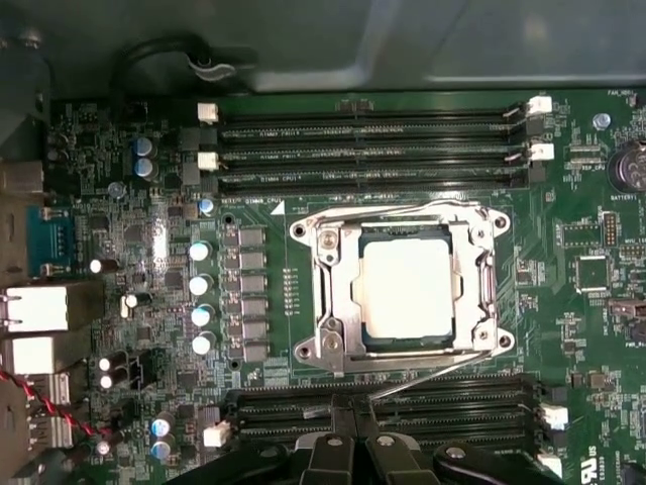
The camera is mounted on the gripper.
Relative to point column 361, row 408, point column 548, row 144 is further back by 28 millimetres.
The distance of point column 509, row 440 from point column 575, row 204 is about 115 millimetres.
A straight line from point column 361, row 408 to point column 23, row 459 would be 138 millimetres long.
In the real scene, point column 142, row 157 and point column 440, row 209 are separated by 135 millimetres, point to point.
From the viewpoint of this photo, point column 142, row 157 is 175 millimetres away.
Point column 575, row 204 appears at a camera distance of 189 millimetres.
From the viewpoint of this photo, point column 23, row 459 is 159 millimetres away.
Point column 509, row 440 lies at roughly 182 millimetres from the camera.
